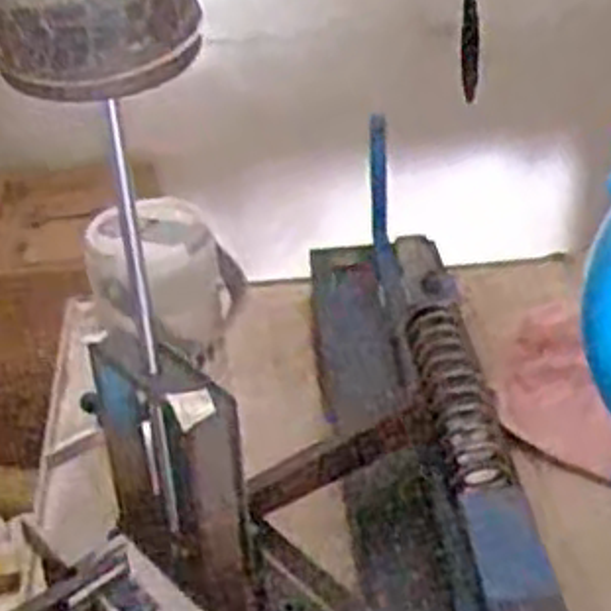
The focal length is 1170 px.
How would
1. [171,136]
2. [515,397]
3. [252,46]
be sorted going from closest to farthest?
[515,397], [252,46], [171,136]

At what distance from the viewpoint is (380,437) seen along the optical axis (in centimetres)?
63.2

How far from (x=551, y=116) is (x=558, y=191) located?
11.2cm

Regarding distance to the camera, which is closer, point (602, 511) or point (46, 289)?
point (602, 511)

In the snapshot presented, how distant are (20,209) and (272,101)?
0.940 ft

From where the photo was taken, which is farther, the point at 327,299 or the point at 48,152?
the point at 48,152

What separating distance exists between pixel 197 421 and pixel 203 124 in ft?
3.052

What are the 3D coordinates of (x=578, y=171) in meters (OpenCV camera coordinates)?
(0.324, -0.159, 1.387)

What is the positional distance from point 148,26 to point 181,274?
0.432m

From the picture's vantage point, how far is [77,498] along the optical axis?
2.582 feet

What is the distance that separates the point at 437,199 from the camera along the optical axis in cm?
142.8

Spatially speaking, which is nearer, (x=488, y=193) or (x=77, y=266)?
(x=77, y=266)

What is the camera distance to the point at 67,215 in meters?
1.208

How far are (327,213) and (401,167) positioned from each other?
11.7cm

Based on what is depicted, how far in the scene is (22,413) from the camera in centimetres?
124.4

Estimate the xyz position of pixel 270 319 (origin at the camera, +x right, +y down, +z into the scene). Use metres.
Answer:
(-0.026, 0.010, 0.862)

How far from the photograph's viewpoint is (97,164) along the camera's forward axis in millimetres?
1172

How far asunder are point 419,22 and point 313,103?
167 millimetres

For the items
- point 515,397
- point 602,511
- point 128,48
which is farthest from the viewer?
point 515,397

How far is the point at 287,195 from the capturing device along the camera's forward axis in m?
1.409

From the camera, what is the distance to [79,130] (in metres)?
1.133

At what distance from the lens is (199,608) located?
1.492ft

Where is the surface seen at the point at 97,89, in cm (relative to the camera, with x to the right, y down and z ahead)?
(-5.7, -5.9, 31.8)
